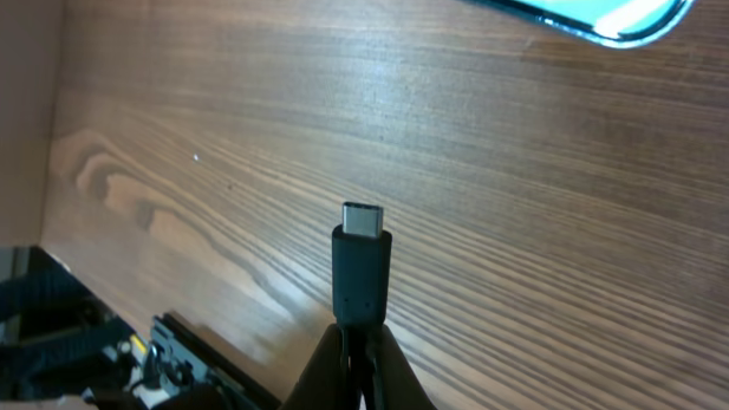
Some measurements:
**Question:** If you measured from the camera, would the spot at (619, 92) or the spot at (183, 195) be closer? Reply in plain English.
**Answer:** When the spot at (619, 92) and the spot at (183, 195) are compared by distance to the camera, the closer is the spot at (619, 92).

**Question:** I need to know: is the spot at (195, 321) over 20 centimetres from the camera?
**Answer:** yes

**Question:** Next: the spot at (290, 206) or the spot at (501, 76), which is closer to the camera? Reply in plain English.
**Answer:** Of the spot at (290, 206) and the spot at (501, 76), the one in front from the camera's view is the spot at (501, 76).

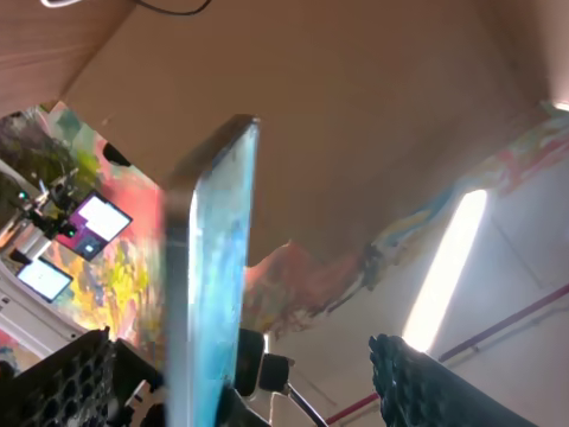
**Question:** If you measured from the camera, would the spot at (179, 291) or the spot at (517, 365) be closer? Reply in plain English.
**Answer:** When the spot at (179, 291) and the spot at (517, 365) are compared by distance to the camera, the closer is the spot at (179, 291).

**Question:** I need to know: is the spot at (58, 192) over 260 centimetres from the camera?
**Answer:** no

**Question:** Next: the spot at (50, 229) or the spot at (558, 218), which is closer to the camera? Reply in plain English.
**Answer:** Of the spot at (50, 229) and the spot at (558, 218), the one in front from the camera's view is the spot at (50, 229).

